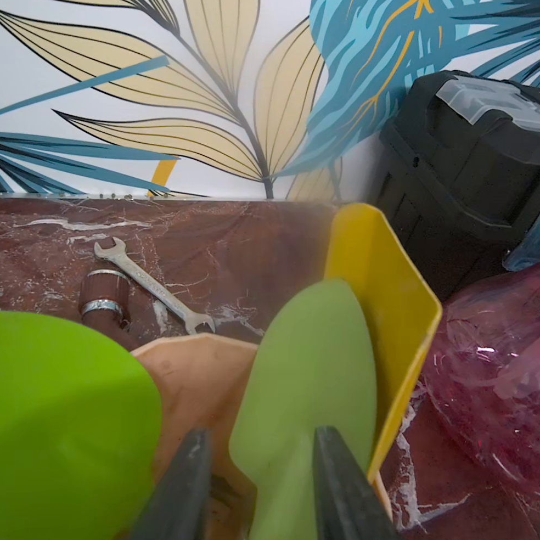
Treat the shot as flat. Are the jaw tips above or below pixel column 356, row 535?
In the shot, the jaw tips are above pixel column 356, row 535.
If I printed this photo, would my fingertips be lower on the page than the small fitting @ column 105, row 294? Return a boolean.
True.
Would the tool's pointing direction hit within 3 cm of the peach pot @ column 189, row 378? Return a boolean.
False
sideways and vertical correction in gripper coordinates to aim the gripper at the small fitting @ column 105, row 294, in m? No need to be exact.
Move the gripper 0.12 m to the left and 0.08 m down.
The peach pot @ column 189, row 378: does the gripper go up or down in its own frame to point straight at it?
In the end effector's frame, pointing straight at the peach pot @ column 189, row 378 requires the gripper to move down.
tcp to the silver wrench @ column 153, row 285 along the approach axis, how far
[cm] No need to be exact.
22 cm or so.
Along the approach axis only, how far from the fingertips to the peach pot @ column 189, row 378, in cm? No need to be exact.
7 cm.
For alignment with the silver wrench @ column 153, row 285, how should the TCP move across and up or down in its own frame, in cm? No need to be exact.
To line the gripper up with the silver wrench @ column 153, row 285 in its own frame, it should move 10 cm to the left and 11 cm down.
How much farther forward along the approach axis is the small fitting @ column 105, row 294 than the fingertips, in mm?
About 177 mm, forward only.
